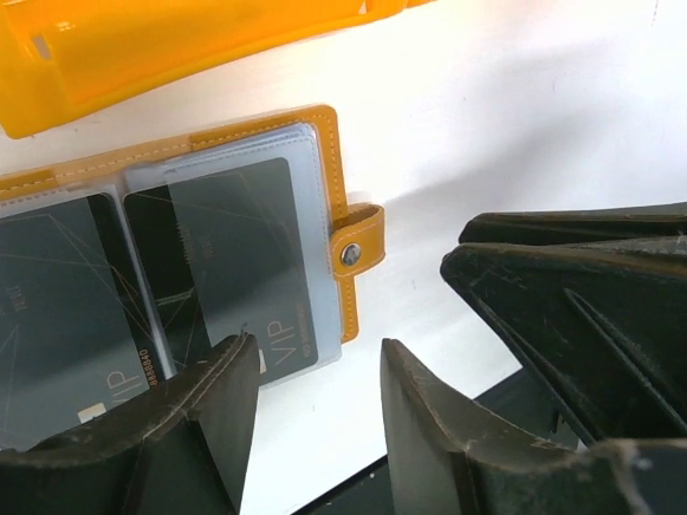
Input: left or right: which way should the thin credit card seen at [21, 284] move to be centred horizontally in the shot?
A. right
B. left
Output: A
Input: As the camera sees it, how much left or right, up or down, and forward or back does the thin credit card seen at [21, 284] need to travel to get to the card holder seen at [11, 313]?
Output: left: 0.2 inches, down: 0.3 inches, forward: 0.0 inches
